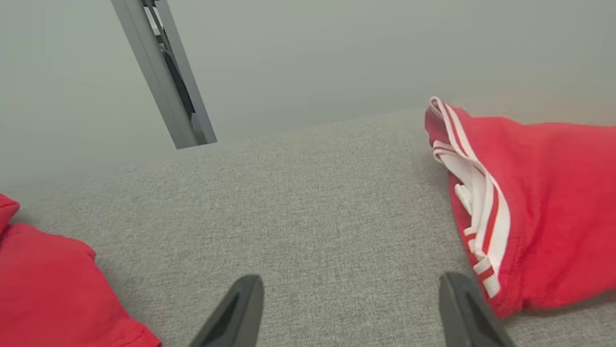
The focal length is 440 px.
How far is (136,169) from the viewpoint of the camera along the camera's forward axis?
0.45 meters

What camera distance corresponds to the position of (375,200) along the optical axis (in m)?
0.31

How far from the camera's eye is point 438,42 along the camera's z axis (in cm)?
69.9

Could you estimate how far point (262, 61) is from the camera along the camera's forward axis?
2.397 feet

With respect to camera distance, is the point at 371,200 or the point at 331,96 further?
the point at 331,96

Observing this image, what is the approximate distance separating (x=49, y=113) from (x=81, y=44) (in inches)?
5.29

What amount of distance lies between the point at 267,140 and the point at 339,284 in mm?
250

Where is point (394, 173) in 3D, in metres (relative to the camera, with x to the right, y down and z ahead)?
(0.066, 0.000, 0.335)

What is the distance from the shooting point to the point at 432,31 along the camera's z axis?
69.2cm

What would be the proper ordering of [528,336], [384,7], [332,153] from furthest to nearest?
[384,7] > [332,153] > [528,336]

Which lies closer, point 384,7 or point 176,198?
point 176,198

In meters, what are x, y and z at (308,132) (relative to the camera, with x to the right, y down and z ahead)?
(0.000, -0.040, 0.460)

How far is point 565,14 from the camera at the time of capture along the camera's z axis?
0.67 m

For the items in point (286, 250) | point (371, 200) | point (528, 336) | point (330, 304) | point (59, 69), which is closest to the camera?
point (528, 336)

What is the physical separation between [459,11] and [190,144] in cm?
48.7

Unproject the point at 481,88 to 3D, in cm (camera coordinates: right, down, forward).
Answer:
(28.4, -13.8, 72.9)

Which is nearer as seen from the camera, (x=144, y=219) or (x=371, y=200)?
(x=371, y=200)

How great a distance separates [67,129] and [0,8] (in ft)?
0.61

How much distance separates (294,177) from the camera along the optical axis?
1.178 ft

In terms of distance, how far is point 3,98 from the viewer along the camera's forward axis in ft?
2.48

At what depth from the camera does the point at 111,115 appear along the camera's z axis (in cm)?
76.9

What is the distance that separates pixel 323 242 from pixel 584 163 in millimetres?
162

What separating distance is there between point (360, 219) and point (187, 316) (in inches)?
4.83
